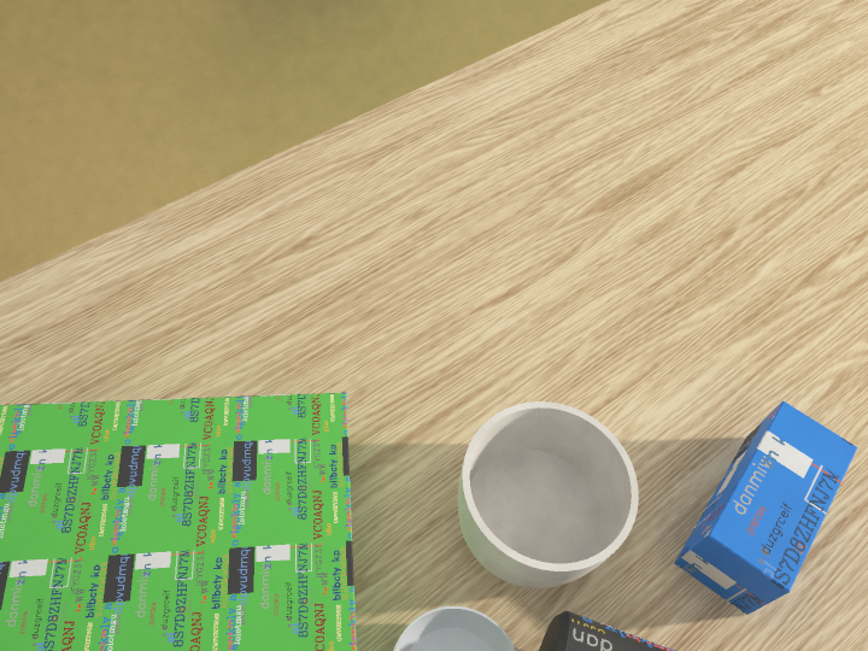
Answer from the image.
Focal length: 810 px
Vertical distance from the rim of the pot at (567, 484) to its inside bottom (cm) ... 5 cm
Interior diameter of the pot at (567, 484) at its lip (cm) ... 9 cm
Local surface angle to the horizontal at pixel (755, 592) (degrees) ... 90°
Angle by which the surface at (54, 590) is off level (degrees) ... 0°
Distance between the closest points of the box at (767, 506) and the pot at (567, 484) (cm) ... 4 cm
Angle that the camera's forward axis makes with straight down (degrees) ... 33°
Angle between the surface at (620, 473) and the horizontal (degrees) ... 88°
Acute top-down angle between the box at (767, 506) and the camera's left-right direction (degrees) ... 53°
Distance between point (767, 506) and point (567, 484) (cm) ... 12 cm
